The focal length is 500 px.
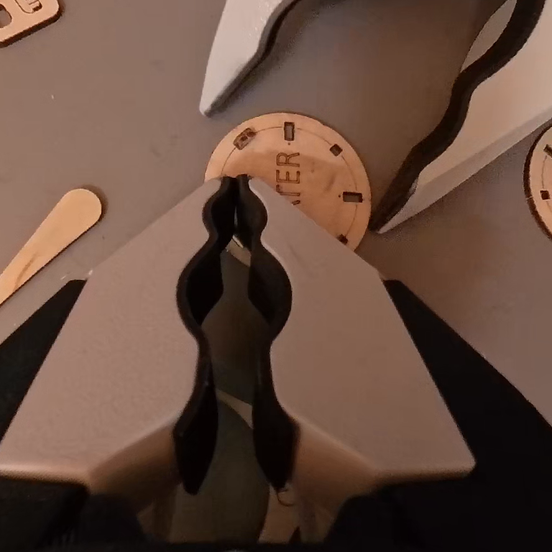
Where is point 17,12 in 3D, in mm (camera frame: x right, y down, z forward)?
(-78, -79, 139)

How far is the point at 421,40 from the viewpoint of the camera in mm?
174

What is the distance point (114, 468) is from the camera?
65 mm

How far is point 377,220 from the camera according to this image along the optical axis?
15.7 centimetres

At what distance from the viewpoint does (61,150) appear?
14.1 centimetres

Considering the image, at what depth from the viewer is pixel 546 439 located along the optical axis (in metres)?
0.073

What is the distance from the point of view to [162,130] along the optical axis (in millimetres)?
148

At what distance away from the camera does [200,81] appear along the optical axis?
15.3cm

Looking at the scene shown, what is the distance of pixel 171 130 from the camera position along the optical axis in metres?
0.149

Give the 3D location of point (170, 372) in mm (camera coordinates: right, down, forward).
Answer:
(-17, 14, 78)

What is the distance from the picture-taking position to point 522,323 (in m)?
0.168

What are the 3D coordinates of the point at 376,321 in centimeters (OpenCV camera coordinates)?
(1.7, 0.7, 9.0)
